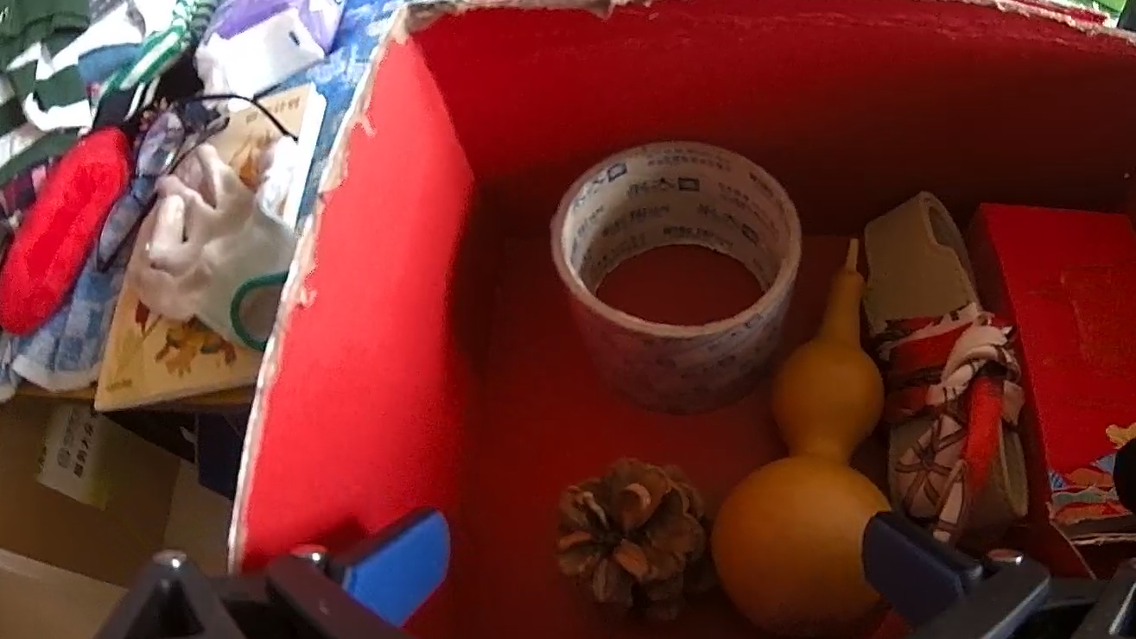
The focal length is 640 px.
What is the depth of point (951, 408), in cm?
18.9
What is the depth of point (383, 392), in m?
0.17
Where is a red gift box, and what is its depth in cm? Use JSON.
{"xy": [1085, 338], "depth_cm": 20.5}
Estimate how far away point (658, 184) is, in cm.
24.5
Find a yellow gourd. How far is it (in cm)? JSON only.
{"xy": [803, 477], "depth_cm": 18.7}
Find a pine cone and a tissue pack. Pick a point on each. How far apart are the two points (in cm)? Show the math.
Pine cone: pixel (629, 542), depth ≈ 18.7 cm
Tissue pack: pixel (283, 0), depth ≈ 33.6 cm
Offset in the image plane ≈ 39.5 cm
Depth offset = 33.6 - 18.7 = 14.9 cm
Straight-line distance = sqrt(offset in the image plane^2 + depth offset^2) = sqrt(39.5^2 + 14.9^2) = 42.2 cm
